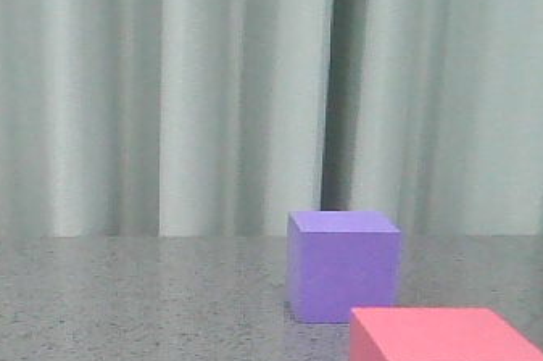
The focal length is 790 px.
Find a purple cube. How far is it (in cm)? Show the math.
Position in the image: (342, 252)
Opposite edges: (344, 211), (344, 321)
Size in the image = 321 - 211 = 110 px
True size ≈ 7.2 cm
Distance = focal length * true size / size in the image = 790 * 7.2 / 110 = 51.7 cm
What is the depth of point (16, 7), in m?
0.681
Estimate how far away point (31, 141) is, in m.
0.712
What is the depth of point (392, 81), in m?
0.692
